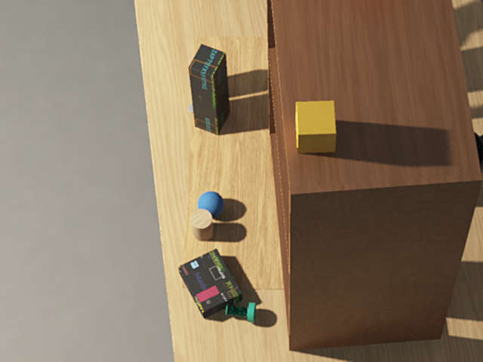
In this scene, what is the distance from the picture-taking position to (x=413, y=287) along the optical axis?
1983 millimetres

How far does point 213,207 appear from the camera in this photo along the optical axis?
7.359 ft

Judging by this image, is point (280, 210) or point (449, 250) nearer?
point (449, 250)

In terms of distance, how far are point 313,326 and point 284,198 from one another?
217 millimetres

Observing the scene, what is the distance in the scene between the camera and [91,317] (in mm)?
2987

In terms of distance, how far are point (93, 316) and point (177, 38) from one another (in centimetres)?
79.0

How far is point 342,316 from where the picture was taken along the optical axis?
205.9 centimetres

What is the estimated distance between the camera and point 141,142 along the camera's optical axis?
318.3 cm

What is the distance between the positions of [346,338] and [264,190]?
0.984ft

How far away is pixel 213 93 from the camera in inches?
87.69

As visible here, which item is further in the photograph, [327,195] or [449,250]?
[449,250]

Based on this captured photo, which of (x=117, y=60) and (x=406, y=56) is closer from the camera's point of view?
(x=406, y=56)

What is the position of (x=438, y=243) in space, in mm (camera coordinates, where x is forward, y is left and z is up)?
(1858, -260, -82)

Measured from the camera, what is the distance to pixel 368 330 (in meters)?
2.116

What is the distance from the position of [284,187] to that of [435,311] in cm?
29.7

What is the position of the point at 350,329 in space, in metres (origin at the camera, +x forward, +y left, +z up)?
(2.108, -0.163, -0.223)

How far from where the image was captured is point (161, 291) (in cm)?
301.0

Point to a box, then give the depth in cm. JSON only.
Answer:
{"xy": [210, 283], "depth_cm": 219.3}
